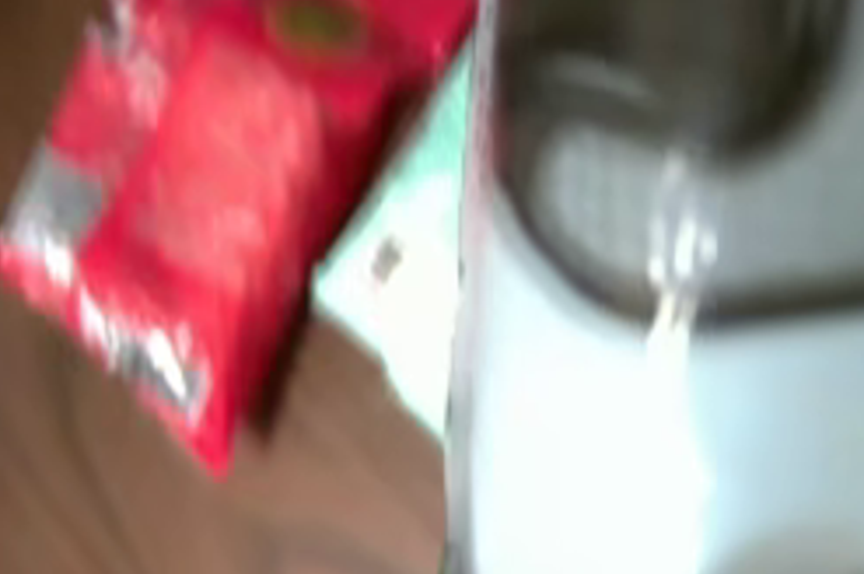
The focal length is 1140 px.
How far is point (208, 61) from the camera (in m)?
0.32
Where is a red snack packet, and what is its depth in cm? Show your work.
Location: (292, 19)
Edge pixels: (75, 72), (342, 220)
Span in the image = √((342 - 75)² + (220 - 72)²) = 305 px
Actual span ≈ 9.3 cm
Distance = focal length · actual span / span in the image = 1140 · 9.3 / 305 = 34.8 cm
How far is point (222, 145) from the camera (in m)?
0.32
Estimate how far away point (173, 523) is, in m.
0.37
